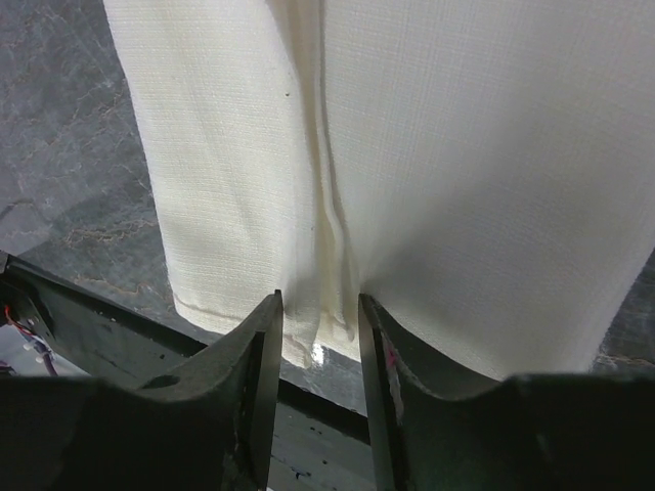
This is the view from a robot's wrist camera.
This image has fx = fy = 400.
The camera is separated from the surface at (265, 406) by 0.101 m.
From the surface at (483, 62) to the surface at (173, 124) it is 0.104 m.
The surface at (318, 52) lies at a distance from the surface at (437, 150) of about 0.042 m.
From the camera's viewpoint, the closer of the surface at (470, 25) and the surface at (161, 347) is the surface at (470, 25).
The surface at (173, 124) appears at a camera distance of 0.143 m.
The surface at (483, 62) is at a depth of 0.094 m.
